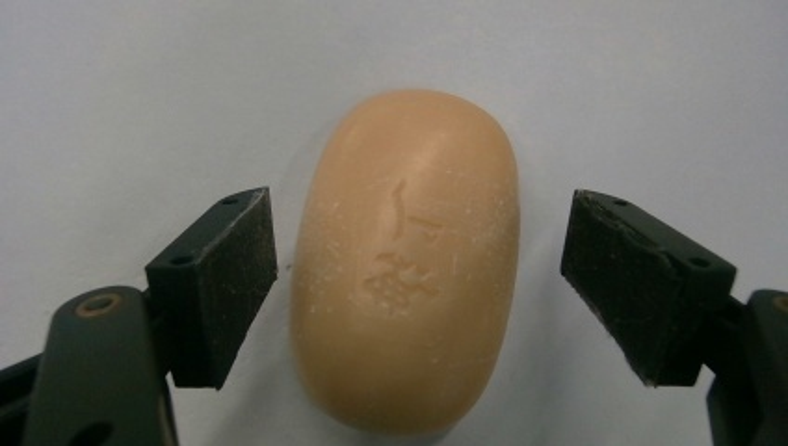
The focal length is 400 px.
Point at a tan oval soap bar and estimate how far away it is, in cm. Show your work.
Position in the image: (406, 264)
Edge pixels: (297, 243), (514, 279)
Size in pixels = sqrt((514 - 297)^2 + (279 - 243)^2) = 220 px
Real size: about 5.1 cm
Depth = focal length * real size / size in pixels = 400 * 5.1 / 220 = 9.3 cm
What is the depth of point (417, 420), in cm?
10.0
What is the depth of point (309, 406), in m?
0.118
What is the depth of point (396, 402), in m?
0.097
